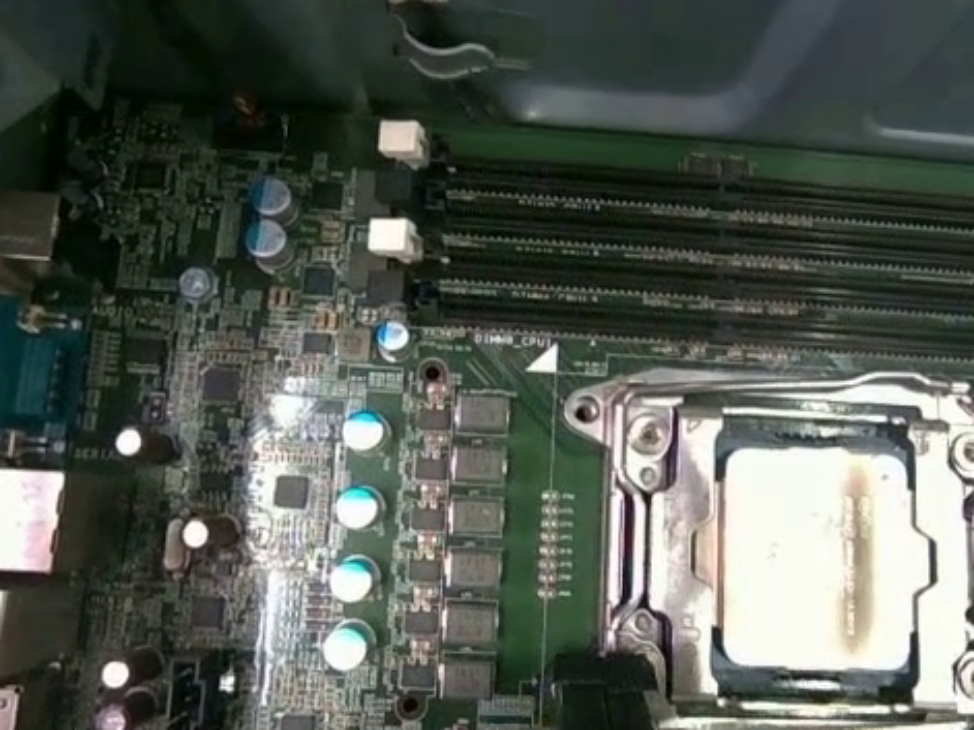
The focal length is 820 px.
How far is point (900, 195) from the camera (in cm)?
18.5
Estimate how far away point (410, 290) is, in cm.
16.0
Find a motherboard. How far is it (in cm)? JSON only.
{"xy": [412, 416], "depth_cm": 17.1}
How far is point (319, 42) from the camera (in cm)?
15.8
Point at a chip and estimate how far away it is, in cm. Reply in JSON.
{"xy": [480, 414], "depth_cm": 16.6}
